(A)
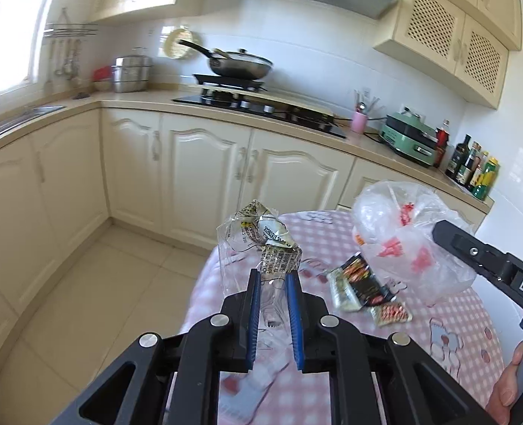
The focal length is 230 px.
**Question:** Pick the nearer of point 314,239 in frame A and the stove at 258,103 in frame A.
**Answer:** point 314,239 in frame A

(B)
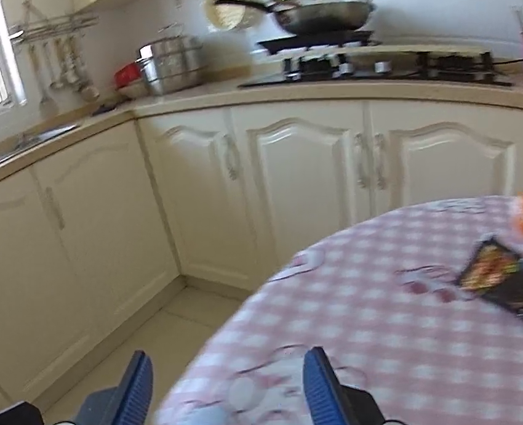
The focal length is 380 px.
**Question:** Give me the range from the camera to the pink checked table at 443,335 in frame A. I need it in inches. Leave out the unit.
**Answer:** 9.9

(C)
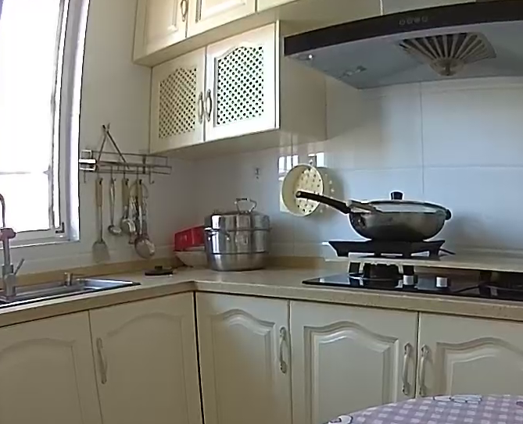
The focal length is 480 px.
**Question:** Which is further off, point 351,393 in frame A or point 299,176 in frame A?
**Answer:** point 299,176 in frame A

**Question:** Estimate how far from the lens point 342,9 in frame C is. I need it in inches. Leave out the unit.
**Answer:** 65.0

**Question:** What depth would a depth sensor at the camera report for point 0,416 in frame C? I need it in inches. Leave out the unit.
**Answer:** 42.2

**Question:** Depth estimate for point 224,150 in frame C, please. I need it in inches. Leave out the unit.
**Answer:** 88.2

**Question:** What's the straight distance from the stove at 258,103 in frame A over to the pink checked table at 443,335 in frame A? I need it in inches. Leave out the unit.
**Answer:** 40.4

